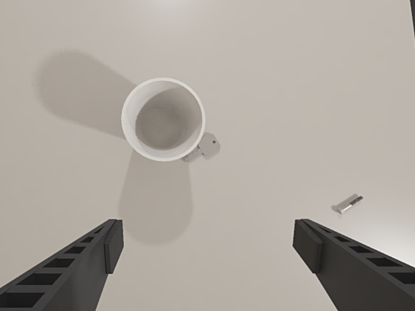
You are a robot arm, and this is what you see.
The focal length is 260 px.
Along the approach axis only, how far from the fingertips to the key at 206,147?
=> Still 23.4 centimeters.
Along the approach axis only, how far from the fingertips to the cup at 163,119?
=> Still 23.5 centimeters.
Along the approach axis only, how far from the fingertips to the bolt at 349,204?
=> Still 23.6 centimeters.
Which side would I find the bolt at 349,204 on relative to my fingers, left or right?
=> Easy: right.
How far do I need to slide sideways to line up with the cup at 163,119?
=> 3.6 centimeters left.
